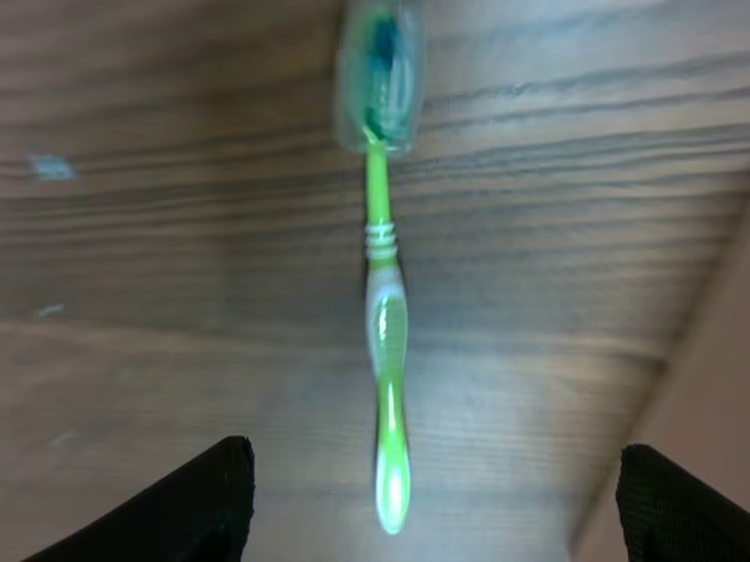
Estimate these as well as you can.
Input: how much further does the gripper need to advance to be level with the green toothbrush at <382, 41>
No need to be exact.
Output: 0.07 meters
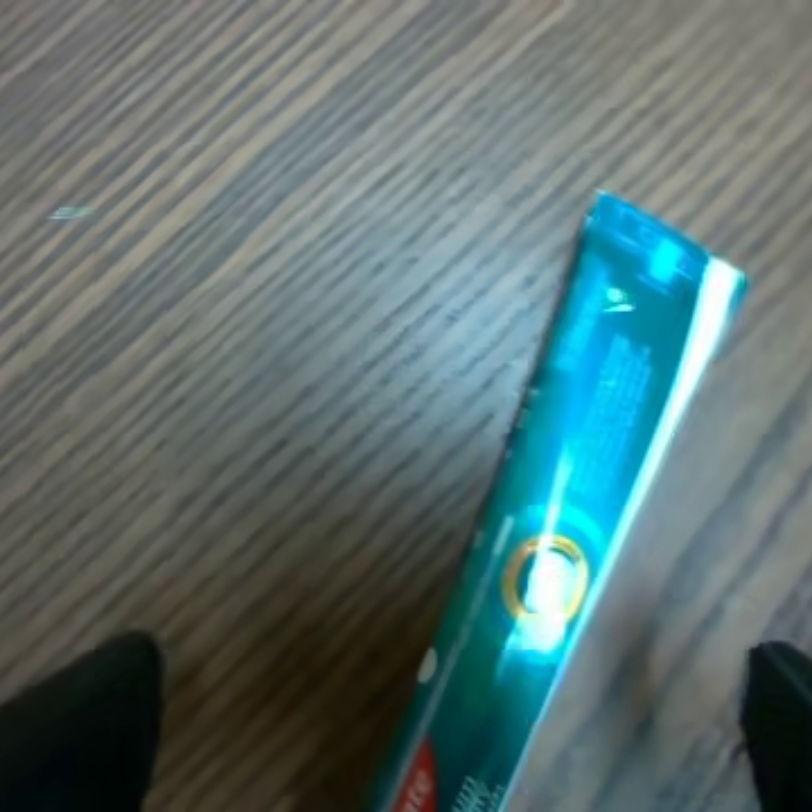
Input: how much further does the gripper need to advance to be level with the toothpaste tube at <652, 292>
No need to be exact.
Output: 0.06 meters
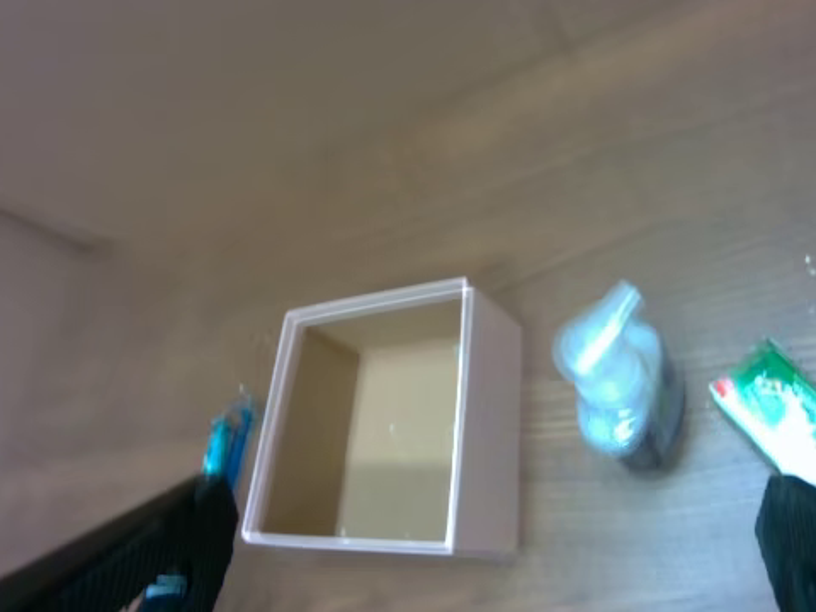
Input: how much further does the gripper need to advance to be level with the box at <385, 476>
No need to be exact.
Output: 0.32 meters
